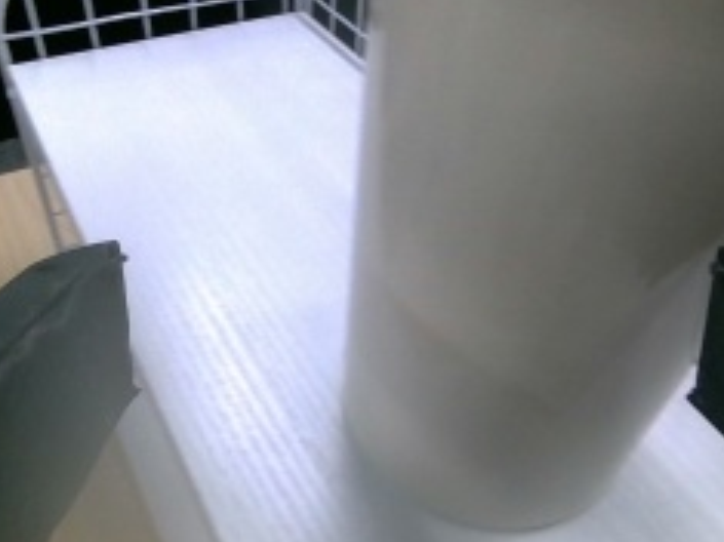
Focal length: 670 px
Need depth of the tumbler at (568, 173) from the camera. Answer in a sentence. Seen from the camera, the tumbler at (568, 173) lies at a depth of 0.101 m.
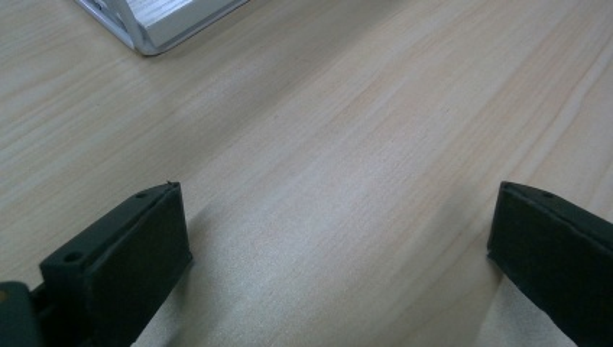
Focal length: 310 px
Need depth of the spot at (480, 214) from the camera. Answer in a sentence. Seen from the camera, the spot at (480, 214) lies at a depth of 0.132 m.
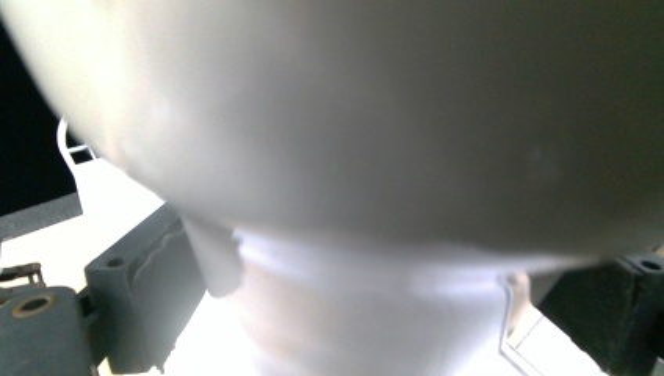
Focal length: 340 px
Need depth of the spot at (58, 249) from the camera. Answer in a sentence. Seen from the camera, the spot at (58, 249) lies at a depth of 0.459 m.
